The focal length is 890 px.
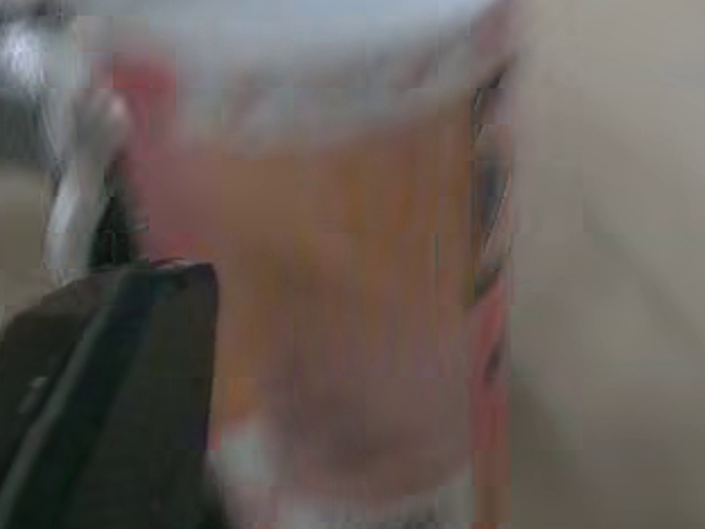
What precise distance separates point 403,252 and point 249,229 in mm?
23

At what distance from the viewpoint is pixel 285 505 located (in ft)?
0.564

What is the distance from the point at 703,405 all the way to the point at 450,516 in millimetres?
100

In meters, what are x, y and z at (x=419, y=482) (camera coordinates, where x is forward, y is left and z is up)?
(0.167, -0.013, -0.040)

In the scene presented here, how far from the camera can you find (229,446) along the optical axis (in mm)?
168

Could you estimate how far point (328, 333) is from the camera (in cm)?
14.0

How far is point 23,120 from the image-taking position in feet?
0.889

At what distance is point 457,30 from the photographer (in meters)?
0.115

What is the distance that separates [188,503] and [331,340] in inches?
2.22

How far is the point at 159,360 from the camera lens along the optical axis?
0.260 ft

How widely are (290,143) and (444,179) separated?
2.4 cm

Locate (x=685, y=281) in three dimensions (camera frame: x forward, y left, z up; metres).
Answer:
(0.281, -0.108, -0.006)

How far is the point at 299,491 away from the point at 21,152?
16.6 cm

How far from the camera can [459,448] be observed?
16.9 cm

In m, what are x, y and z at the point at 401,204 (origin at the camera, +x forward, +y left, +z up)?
(0.127, -0.007, 0.009)

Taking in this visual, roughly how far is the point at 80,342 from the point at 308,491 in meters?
0.102

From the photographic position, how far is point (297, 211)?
125mm

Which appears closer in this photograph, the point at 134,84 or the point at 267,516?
the point at 134,84

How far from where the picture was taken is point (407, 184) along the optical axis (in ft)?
0.412

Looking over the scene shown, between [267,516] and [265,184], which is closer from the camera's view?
[265,184]
